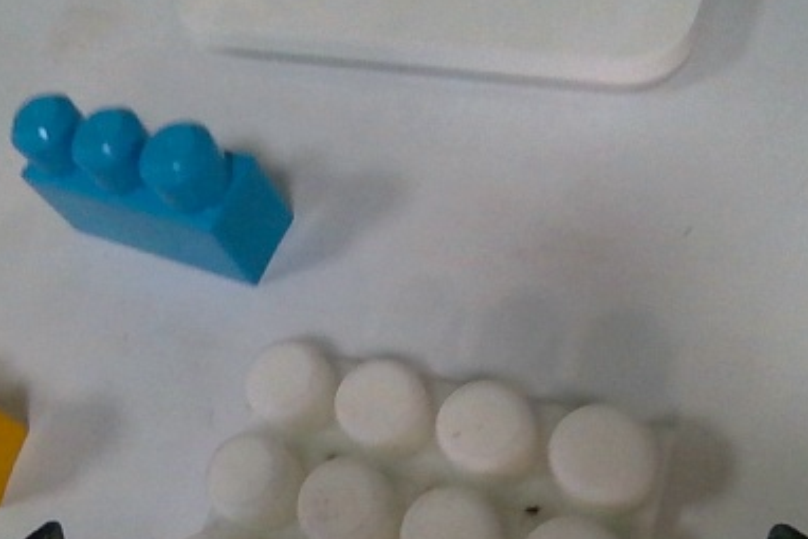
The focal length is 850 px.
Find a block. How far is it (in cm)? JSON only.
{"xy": [163, 193], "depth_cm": 26.9}
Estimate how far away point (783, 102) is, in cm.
27.1
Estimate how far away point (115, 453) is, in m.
0.299
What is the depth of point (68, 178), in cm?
30.3
